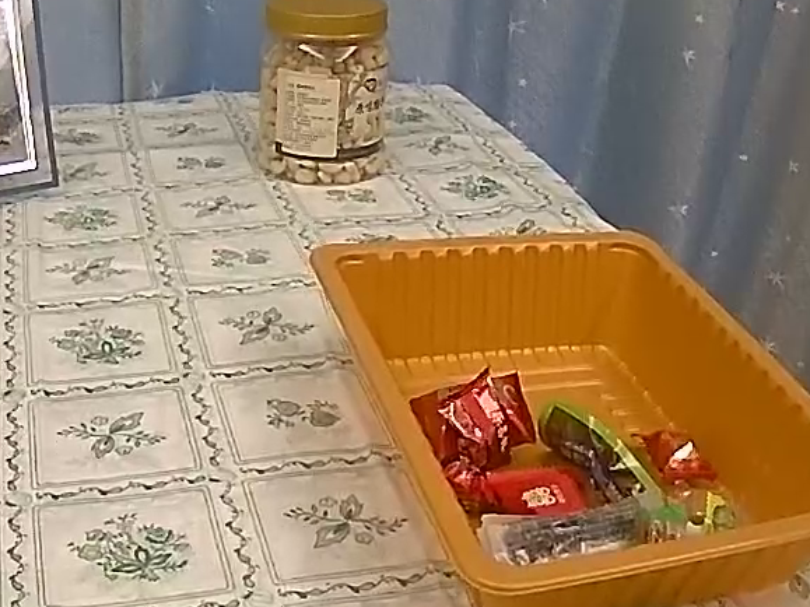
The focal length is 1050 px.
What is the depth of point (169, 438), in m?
0.53
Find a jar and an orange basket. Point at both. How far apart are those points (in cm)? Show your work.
Jar: pixel (319, 52), depth ≈ 73.4 cm
Orange basket: pixel (599, 323), depth ≈ 61.7 cm
Difference in the image plane ≈ 27.8 cm
Depth difference = 73.4 - 61.7 = 11.7 cm
Distance = √(difference in the image plane² + depth difference²) = √(27.8² + 11.7²) = 30.2 cm
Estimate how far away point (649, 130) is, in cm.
114.4
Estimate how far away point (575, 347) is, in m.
0.62
